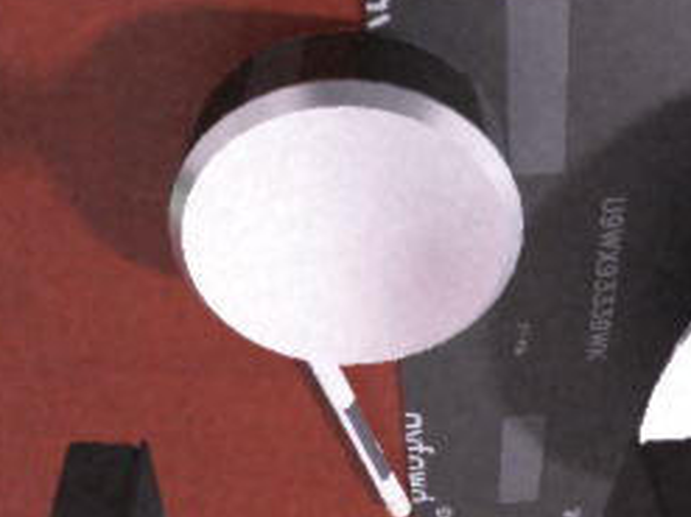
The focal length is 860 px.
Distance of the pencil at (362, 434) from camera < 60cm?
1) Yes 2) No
1)
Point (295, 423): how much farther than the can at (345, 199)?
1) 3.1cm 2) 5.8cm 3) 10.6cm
3)
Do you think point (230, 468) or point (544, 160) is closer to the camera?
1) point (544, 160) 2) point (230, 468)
1)
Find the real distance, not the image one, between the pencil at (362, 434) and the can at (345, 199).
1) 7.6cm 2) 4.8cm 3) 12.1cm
3)
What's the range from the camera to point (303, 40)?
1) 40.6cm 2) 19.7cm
2)
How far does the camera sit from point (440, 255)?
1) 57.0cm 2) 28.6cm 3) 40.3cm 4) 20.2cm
4)
